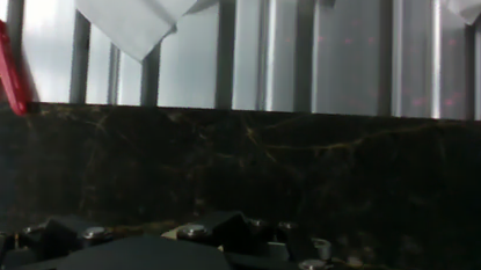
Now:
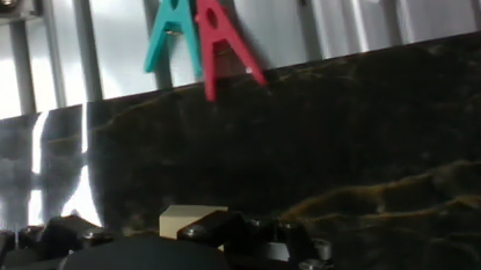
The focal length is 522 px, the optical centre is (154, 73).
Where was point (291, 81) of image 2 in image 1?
[49, 117]
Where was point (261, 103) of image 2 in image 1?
[19, 131]
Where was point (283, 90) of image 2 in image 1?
[41, 124]
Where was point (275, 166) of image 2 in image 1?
[17, 191]
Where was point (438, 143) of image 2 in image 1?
[156, 201]
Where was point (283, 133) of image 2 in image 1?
[31, 163]
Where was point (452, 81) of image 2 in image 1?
[181, 149]
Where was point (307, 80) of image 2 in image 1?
[63, 119]
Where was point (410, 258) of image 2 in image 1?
out of view
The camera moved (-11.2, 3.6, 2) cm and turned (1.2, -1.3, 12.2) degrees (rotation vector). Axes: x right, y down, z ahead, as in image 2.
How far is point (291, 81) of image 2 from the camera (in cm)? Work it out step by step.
Same point in image 1: (49, 117)
Lens distortion: small
Without the rotation = (49, 117) rotated by (-1.2, 1.3, -12.2) degrees = (74, 148)
Shift in x = 74 - 291 = -217 px
Pixels from centre = 74 - 154 = -80 px
Depth = (focal length · move right - pixels from centre · move ahead) / shift = (522 · (-11.2) - (-80) · 2) / (-217) = (-5846.4 - (-160)) / (-217) = -5686.4 / (-217) = 26.2 cm
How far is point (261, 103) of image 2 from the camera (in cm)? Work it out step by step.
Same point in image 1: (19, 131)
Lens distortion: small
Without the rotation = (19, 131) rotated by (-1.2, 1.3, -12.2) degrees = (47, 168)
Shift in x = 47 - 261 = -214 px
Pixels from centre = 47 - 154 = -107 px
Depth = (focal length · move right - pixels from centre · move ahead) / shift = (522 · (-11.2) - (-107) · 2) / (-214) = (-5846.4 - (-214)) / (-214) = -5632.4 / (-214) = 26.3 cm
